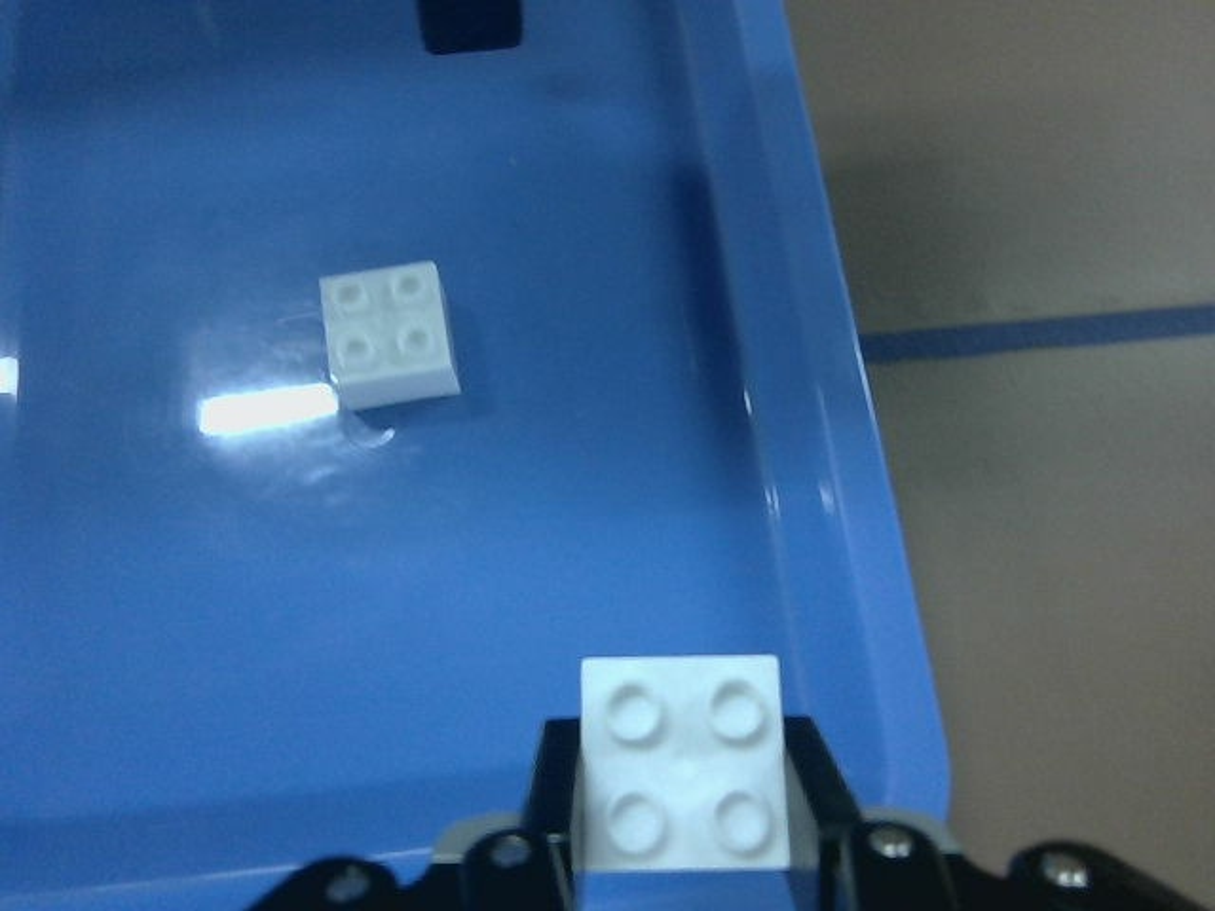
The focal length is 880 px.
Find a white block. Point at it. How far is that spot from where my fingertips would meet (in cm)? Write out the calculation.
Where the fingertips would meet: at (676, 773), depth ~ 16.0 cm
White block: at (680, 731), depth ~ 13.9 cm
Forward = object depth - fingertip depth = 13.9 - 16.0 = -2.1 cm
Right of the fingertips ~ -0.1 cm
Down from the fingertips ~ -1.4 cm
Total distance = sqrt(forward**2 + right**2 + down**2) = sqrt((-2.1)**2 + (-0.1)**2 + (-1.4)**2) = 2.5 cm
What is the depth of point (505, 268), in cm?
26.6
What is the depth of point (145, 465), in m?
0.24
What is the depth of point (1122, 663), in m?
0.24
